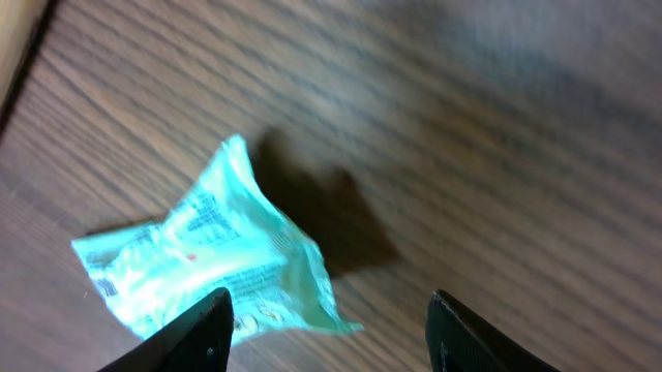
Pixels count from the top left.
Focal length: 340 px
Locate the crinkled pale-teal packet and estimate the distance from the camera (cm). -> (208, 262), 13.2 cm
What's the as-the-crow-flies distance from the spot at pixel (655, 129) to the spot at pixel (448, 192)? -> Approximately 6.8 cm.
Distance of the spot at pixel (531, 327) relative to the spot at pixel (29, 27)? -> It comes to 25.1 cm.
